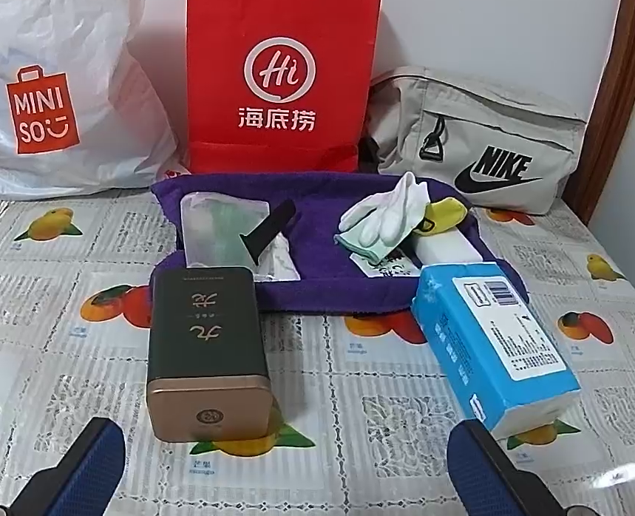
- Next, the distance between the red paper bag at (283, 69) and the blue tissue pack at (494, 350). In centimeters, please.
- They're about 39.6 centimeters apart.
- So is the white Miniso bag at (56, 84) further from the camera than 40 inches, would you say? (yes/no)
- no
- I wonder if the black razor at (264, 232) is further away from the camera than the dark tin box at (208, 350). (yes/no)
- yes
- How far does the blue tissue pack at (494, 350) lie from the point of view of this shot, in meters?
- Its depth is about 0.331 meters.
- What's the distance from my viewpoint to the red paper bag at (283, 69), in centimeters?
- About 52.0 centimeters from the camera.
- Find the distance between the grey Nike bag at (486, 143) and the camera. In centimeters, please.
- 58.7 centimeters from the camera.
